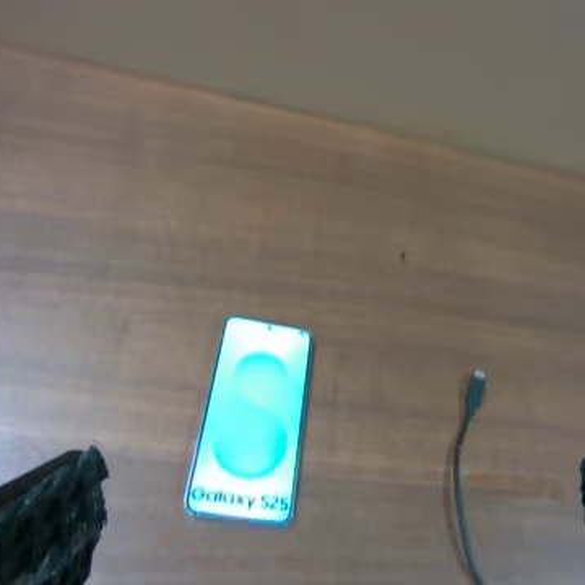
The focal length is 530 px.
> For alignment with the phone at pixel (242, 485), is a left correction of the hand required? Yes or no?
yes
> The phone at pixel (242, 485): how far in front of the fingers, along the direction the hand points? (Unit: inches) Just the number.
7.3
